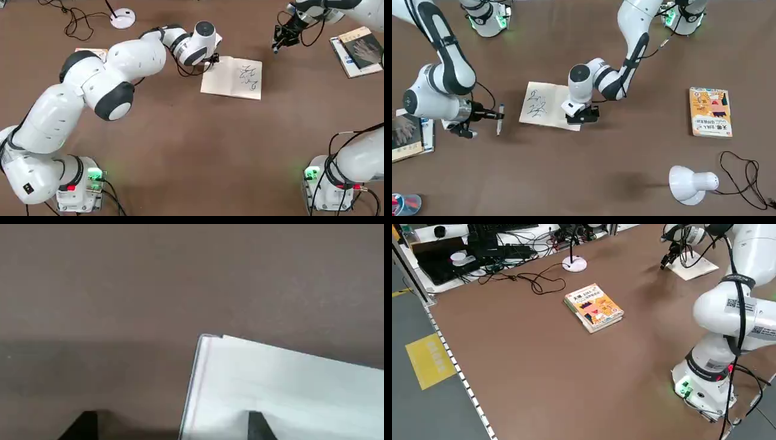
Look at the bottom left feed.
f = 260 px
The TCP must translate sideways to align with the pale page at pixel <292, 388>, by 7 cm to the right.
